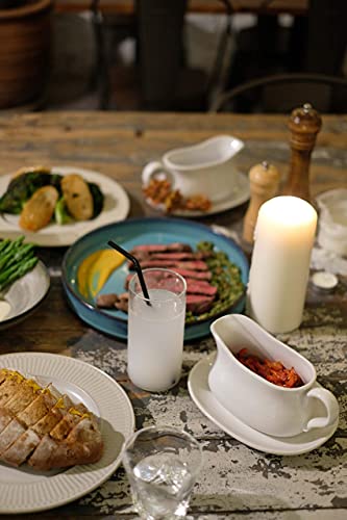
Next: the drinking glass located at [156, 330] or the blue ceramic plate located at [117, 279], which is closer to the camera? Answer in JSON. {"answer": "drinking glass"}
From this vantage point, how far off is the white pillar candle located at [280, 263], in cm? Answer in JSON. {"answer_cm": 150.8}
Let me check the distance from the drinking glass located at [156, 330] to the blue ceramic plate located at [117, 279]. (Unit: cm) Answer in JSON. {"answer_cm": 24.2}
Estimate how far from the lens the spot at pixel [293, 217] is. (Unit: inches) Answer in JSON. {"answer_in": 58.9}
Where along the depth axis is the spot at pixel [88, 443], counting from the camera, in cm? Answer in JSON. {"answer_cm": 130.7}
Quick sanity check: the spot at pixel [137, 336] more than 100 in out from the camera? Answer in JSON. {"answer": false}
